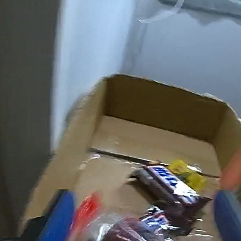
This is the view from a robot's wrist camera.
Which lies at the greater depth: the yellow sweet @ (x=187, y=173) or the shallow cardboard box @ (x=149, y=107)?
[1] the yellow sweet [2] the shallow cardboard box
2
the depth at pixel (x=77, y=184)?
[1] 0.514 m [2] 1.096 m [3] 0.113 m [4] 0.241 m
4
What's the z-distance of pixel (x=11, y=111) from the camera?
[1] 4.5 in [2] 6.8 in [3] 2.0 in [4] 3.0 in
2
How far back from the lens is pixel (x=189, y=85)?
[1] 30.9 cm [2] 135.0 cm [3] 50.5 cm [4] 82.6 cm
4
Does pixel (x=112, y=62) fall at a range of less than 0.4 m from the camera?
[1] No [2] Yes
1
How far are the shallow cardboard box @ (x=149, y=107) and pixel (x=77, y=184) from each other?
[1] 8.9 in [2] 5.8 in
2
